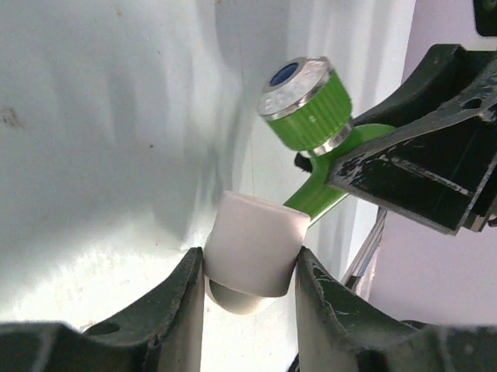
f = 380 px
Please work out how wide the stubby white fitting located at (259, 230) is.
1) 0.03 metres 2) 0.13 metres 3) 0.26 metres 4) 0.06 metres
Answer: 1
